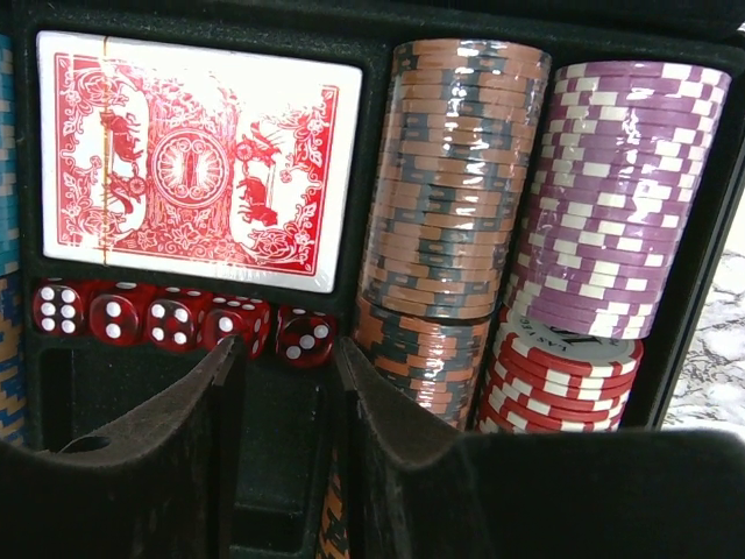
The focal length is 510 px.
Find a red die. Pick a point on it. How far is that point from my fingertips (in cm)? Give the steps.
Where the fingertips would meet: at (291, 346), depth: about 14.9 cm
Red die: at (307, 328), depth: about 15.7 cm
Ahead = object depth - fingertip depth = 15.7 - 14.9 = 0.8 cm
Right of the fingertips: about 0.5 cm
Down from the fingertips: about -0.4 cm
Straight-line distance = sqrt(ahead^2 + right^2 + down^2) = sqrt(0.8^2 + 0.5^2 + (-0.4)^2) = 1.0 cm
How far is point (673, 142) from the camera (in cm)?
11.7
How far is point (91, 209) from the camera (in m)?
0.150
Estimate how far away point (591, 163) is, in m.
0.124
